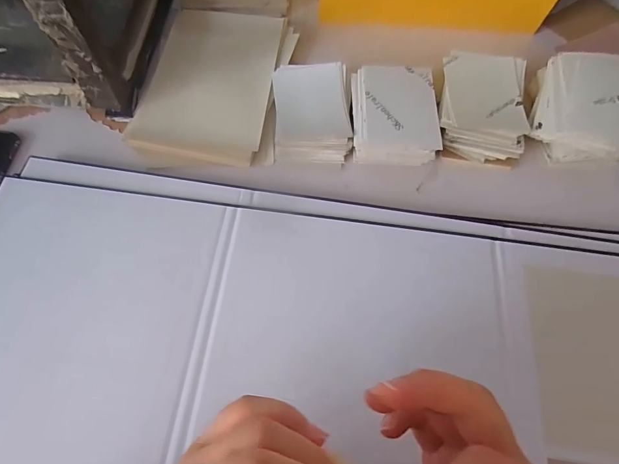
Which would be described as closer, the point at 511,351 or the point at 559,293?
the point at 511,351

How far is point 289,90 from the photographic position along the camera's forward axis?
0.455 meters

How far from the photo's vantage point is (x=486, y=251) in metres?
0.408

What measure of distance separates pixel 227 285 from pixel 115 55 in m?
0.303

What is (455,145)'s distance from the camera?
0.444 meters

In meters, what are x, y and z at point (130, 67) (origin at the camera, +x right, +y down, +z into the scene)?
(-0.230, -0.210, 0.456)

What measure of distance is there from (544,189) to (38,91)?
2.063ft

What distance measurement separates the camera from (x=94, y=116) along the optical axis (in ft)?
1.551

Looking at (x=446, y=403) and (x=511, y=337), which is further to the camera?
(x=511, y=337)

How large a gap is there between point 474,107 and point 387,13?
21.7 cm

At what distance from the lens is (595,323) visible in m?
0.521

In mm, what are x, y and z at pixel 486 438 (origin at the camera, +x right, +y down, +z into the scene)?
(76, 90, 177)

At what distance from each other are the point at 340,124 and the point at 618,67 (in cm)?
31.4

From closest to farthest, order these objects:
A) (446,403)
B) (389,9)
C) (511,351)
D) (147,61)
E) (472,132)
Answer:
(446,403) → (511,351) → (472,132) → (147,61) → (389,9)

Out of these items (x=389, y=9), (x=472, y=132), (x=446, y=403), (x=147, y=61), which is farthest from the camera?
(x=389, y=9)

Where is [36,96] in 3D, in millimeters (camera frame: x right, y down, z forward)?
(-336, -166, 426)

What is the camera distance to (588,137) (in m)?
0.433

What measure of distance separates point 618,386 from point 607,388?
1.1 centimetres

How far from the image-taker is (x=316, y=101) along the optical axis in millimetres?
452

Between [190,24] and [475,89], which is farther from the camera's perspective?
[190,24]

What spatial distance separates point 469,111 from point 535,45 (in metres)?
0.218

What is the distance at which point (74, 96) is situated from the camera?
43.1 cm

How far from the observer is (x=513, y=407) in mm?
346
